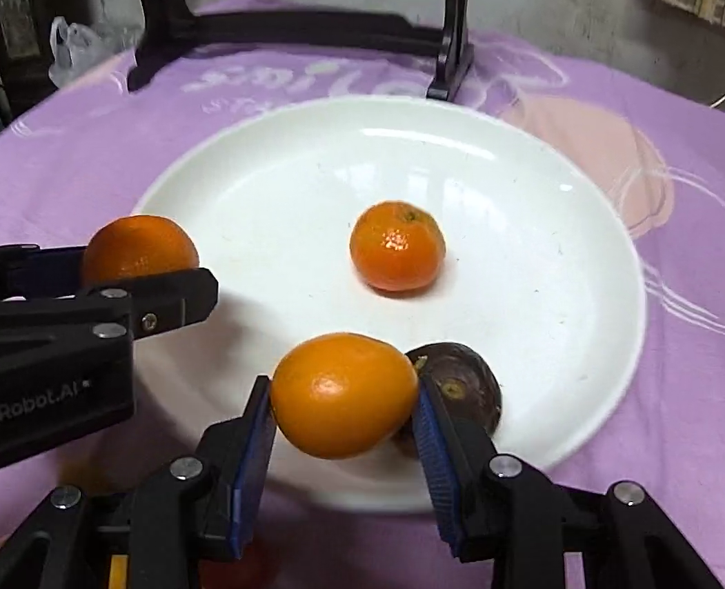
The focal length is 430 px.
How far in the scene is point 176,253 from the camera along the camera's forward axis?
134 millimetres

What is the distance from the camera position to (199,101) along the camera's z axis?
1.085ft

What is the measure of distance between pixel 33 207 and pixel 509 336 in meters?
0.34

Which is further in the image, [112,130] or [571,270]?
[112,130]

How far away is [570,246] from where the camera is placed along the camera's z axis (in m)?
0.21

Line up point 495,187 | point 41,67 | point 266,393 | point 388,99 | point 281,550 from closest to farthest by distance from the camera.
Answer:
point 266,393 → point 281,550 → point 495,187 → point 388,99 → point 41,67

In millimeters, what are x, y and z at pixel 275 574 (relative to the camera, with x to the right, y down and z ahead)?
(-30, 101, 126)

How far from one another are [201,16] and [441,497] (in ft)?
1.66

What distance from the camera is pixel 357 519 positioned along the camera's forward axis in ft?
0.46

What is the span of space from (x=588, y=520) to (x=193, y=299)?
0.12 metres

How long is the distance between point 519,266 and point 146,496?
19.6cm

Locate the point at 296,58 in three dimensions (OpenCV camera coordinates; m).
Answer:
(-0.066, -0.238, 0.379)

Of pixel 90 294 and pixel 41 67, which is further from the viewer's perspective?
pixel 41 67

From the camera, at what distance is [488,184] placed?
243 mm

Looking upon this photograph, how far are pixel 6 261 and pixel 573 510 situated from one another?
17.5cm

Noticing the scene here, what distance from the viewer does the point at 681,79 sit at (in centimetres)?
66.9

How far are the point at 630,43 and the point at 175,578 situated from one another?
106.6 centimetres

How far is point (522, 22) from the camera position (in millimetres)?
758

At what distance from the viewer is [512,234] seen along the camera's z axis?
0.22 m

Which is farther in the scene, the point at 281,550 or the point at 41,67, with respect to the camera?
the point at 41,67

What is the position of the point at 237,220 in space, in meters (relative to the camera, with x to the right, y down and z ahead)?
(-0.071, -0.042, 0.232)

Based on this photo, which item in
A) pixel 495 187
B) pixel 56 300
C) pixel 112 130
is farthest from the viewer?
pixel 112 130

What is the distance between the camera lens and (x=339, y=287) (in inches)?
7.98
